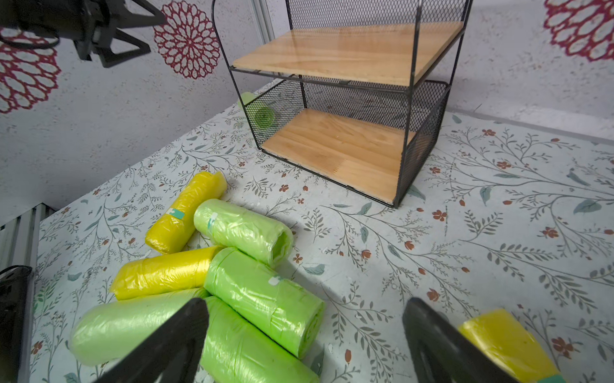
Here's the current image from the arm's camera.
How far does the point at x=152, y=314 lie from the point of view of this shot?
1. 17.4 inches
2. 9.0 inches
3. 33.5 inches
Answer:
2
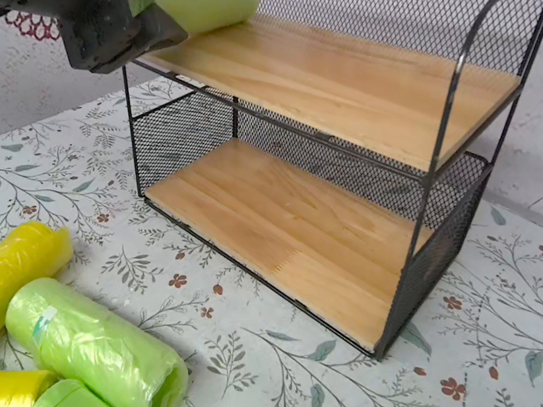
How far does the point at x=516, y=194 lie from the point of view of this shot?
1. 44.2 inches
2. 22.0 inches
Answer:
2
